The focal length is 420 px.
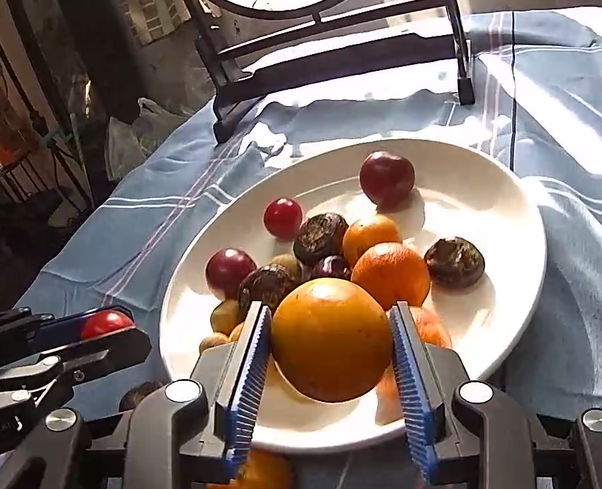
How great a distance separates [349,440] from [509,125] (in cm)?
30.7

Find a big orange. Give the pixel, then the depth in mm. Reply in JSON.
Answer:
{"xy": [332, 338], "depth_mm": 106}

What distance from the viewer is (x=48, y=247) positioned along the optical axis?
2.346m

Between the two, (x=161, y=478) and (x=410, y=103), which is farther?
(x=410, y=103)

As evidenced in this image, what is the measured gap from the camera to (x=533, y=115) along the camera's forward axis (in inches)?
13.47

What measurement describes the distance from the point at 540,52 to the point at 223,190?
42.8 centimetres

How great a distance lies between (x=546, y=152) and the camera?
294mm

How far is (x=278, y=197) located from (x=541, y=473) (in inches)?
12.33

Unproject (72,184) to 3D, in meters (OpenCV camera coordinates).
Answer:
(-1.337, -0.319, 2.147)

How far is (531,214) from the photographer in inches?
8.48

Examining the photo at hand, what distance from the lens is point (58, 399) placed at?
140 millimetres

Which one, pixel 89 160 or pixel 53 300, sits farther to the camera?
pixel 89 160

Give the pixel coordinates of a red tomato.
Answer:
[105,323]

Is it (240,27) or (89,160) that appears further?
(89,160)

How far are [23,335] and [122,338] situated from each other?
68 millimetres

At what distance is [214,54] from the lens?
0.553 m

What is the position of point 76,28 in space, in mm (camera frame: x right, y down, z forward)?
(-929, -840, 1331)

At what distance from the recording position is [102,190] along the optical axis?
1.779m

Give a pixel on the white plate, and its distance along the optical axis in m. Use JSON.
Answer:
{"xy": [503, 221], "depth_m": 0.242}

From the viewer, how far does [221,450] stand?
0.071m
